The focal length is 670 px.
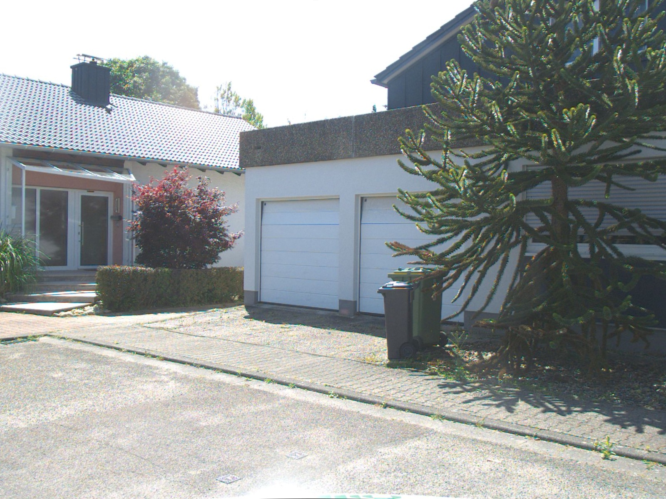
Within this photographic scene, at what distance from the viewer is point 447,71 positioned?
8211mm

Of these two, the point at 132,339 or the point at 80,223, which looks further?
the point at 80,223

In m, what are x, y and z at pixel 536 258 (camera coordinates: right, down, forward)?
(2.68, 0.12, 8.95)

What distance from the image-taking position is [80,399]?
6.56m

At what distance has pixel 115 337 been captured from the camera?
34.5 ft

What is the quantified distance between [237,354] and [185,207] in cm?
803

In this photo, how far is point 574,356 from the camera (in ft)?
28.3

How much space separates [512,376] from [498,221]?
178 centimetres

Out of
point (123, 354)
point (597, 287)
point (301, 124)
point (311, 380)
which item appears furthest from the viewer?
point (301, 124)

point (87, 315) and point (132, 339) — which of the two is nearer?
point (132, 339)

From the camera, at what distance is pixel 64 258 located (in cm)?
1780

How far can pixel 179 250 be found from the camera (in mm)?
16878

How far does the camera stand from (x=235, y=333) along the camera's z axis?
1067cm

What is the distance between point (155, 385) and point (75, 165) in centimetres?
1147

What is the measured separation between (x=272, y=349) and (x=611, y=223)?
183 inches

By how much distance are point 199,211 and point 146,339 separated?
22.8 feet

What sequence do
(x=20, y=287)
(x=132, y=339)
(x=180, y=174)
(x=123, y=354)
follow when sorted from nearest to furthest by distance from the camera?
(x=123, y=354), (x=132, y=339), (x=20, y=287), (x=180, y=174)

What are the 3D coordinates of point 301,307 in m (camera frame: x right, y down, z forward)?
(-0.63, 1.11, 13.53)

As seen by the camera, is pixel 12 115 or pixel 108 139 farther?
pixel 108 139

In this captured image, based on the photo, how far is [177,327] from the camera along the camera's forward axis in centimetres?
1149

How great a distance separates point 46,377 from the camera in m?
7.58

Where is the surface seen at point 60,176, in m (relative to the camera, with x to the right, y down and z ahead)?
(-7.17, -1.84, 17.50)

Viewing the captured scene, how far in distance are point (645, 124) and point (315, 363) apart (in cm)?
484
